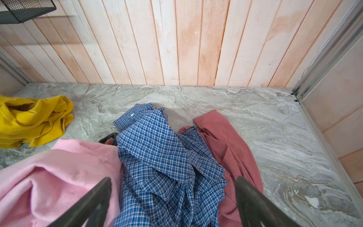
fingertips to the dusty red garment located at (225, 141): 23.4cm
